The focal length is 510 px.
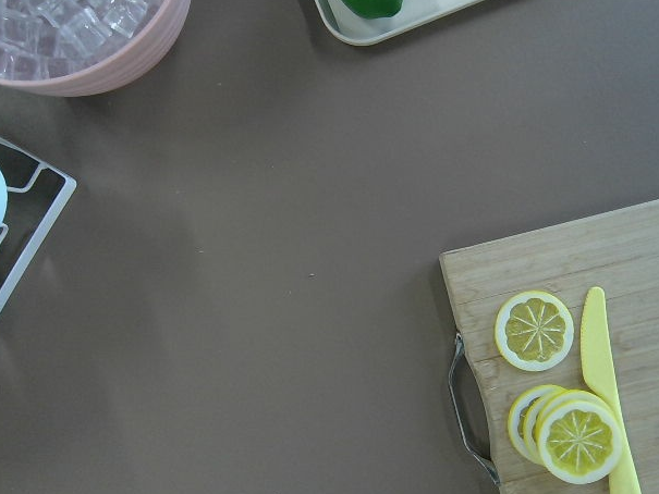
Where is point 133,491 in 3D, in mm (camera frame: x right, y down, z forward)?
(-153, 191, 395)

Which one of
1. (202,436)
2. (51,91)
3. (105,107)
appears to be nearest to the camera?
(51,91)

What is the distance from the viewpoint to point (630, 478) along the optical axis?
363mm

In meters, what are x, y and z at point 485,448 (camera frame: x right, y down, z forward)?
(0.120, 0.156, 0.388)

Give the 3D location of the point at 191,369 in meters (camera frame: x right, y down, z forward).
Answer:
(-0.109, 0.097, 0.402)

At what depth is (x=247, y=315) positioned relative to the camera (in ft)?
1.327

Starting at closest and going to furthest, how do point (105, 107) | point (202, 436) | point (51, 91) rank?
point (51, 91), point (202, 436), point (105, 107)

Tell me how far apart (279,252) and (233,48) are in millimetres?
176

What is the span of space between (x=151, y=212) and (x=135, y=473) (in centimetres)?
20.7

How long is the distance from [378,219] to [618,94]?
0.722ft

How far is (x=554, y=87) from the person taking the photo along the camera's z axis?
1.349 ft

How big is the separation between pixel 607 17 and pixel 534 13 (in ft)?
0.197

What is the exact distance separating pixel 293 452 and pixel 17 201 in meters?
0.287

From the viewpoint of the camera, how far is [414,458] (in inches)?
15.30

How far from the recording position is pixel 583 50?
413mm

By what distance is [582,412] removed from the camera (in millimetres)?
356

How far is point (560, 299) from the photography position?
381mm

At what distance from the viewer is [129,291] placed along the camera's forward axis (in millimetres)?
410

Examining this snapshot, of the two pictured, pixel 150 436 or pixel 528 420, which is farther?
pixel 150 436

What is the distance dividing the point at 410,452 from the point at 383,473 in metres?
0.026

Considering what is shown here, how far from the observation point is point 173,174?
16.42 inches

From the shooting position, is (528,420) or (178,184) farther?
(178,184)
